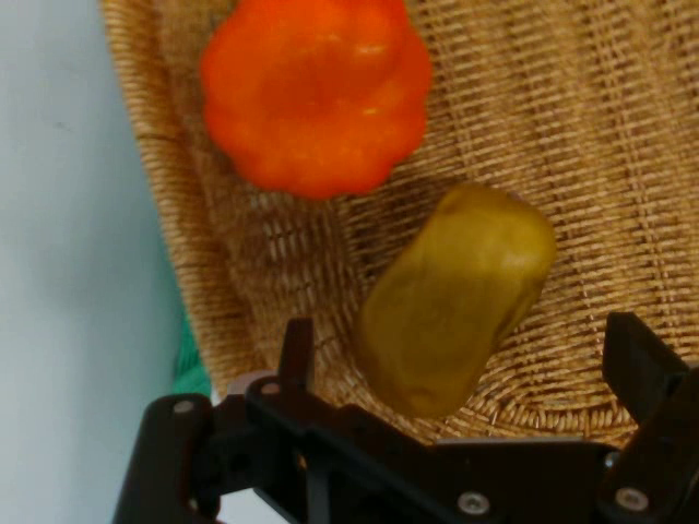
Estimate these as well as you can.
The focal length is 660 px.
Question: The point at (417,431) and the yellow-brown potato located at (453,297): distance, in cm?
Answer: About 8.0cm apart.

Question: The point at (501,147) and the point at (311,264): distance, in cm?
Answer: About 9.3cm apart.

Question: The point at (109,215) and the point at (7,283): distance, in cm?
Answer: About 9.6cm apart.

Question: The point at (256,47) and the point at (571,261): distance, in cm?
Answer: About 14.9cm apart.

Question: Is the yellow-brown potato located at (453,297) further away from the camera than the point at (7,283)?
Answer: nope

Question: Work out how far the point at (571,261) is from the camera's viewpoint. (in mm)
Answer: It's about 269mm away.

